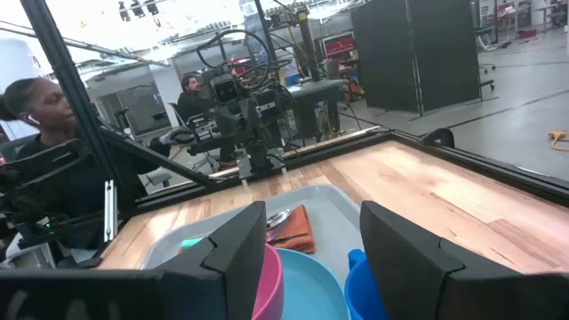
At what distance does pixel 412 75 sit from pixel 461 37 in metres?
0.770

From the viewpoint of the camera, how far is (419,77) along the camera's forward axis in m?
3.965

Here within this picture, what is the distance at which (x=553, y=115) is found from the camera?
2977mm

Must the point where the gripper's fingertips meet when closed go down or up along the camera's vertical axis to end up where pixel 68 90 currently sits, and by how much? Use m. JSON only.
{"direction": "up", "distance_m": 0.182}

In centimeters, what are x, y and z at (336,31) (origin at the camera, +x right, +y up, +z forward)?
(77.5, 201.6, 446.2)

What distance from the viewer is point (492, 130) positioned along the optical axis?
10.034 feet

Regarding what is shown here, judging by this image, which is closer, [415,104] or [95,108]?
[95,108]

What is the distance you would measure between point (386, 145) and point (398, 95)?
3.939m

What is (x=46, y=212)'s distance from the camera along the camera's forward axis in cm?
74.1

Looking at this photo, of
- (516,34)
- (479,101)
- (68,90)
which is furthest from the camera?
(516,34)

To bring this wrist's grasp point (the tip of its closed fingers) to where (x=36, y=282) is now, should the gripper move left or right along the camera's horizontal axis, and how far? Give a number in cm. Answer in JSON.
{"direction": "left", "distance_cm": 4.2}

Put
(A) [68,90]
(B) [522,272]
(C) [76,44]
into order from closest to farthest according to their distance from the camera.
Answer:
(B) [522,272], (A) [68,90], (C) [76,44]

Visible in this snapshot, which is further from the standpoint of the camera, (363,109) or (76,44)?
(363,109)

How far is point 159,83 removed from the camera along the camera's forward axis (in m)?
3.985

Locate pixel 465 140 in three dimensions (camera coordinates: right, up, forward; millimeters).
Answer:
(1851, 220, 2979)

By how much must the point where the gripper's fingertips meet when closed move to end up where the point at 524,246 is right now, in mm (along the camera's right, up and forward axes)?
(259, -77, 215)

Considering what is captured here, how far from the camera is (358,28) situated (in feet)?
14.734

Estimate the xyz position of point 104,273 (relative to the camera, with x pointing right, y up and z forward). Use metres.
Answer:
(-0.023, -0.014, 0.036)

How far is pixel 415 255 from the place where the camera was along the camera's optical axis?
0.227ft

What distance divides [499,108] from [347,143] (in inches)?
145.87

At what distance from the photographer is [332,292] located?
1.022ft

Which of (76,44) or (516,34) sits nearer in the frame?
(76,44)

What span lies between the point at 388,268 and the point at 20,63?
4391 millimetres

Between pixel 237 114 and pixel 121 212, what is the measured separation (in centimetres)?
43.0

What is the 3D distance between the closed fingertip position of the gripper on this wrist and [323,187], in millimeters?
475

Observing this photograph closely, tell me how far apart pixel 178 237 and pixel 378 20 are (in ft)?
14.657

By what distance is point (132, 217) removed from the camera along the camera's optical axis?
0.750 metres
